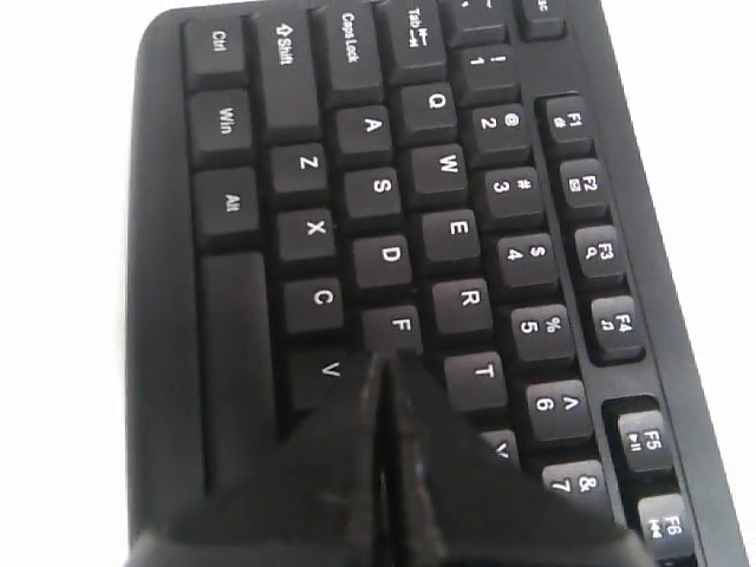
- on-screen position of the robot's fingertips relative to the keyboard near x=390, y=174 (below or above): below
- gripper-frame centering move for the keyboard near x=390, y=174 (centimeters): 0.3 right, 4.0 up
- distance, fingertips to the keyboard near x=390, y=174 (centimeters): 6.9
